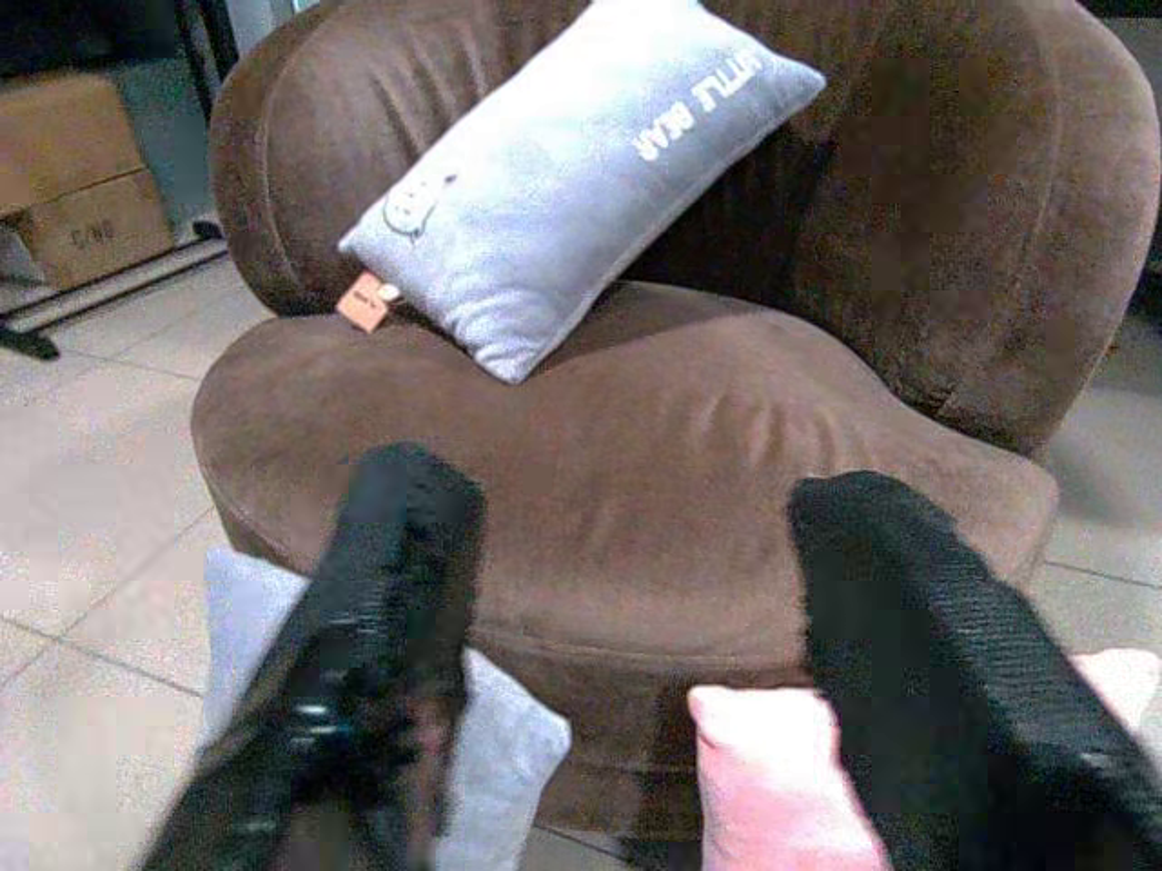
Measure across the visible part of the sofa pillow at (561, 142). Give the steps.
Real size ≈ 20.9 cm
Edge pixels: (505, 85), (655, 238)
Size in the image = √((655 − 505)² + (238 − 85)²) = 214 px
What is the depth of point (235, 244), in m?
0.784
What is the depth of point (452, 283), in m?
0.644
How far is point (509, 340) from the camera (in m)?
0.624
